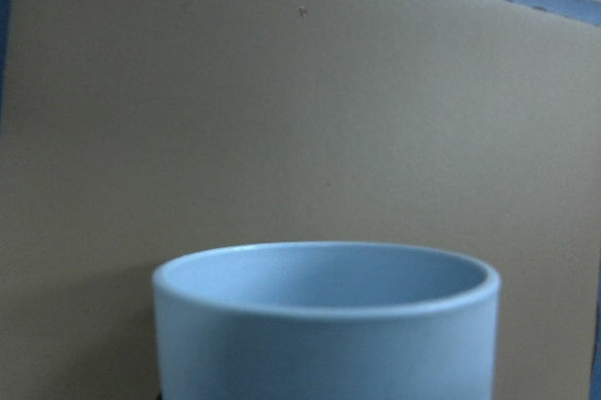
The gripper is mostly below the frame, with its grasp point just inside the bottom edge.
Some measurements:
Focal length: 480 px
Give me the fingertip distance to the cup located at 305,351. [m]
0.078
